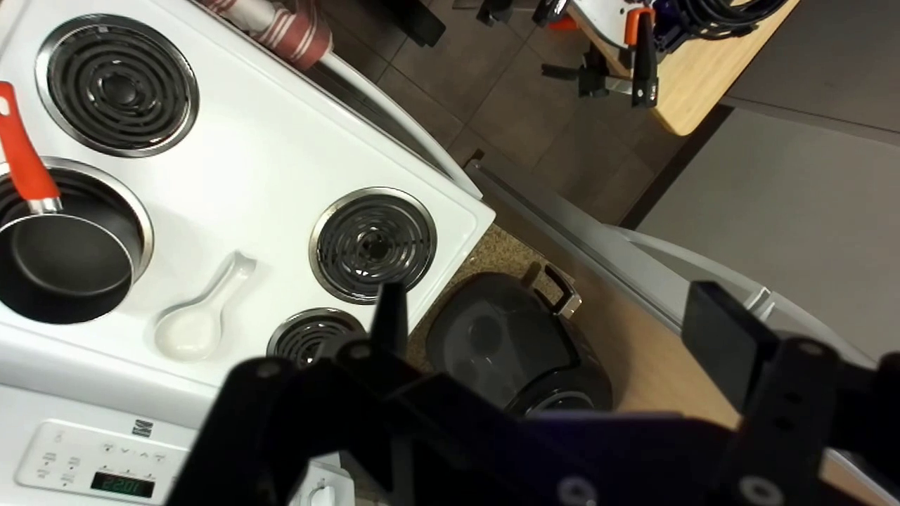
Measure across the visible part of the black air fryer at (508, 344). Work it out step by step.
True size ≈ 32.8 cm
Opposite edges: (426, 355), (583, 336)
Apparent size = √((583 − 426)² + (355 − 336)²) = 158 px
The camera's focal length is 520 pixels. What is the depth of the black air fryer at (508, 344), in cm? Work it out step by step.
Depth = focal length × true size ÷ apparent size = 520 × 32.8 ÷ 158 = 107.9 cm
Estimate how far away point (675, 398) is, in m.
0.93
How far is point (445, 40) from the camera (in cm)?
185.4
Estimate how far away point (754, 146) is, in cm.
201.5
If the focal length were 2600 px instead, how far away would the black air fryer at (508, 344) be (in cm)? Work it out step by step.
Depth = focal length × true size ÷ apparent size = 2600 × 32.8 ÷ 158 = 539.7 cm
